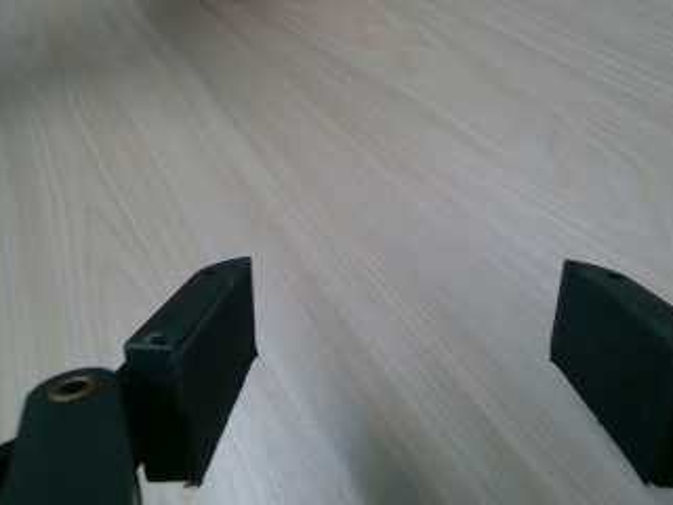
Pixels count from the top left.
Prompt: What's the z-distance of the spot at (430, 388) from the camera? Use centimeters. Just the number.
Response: 13.3

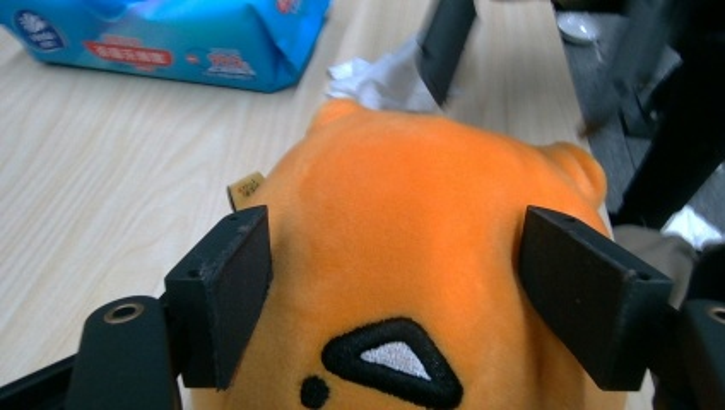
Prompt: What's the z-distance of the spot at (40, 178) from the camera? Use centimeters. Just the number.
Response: 21.7

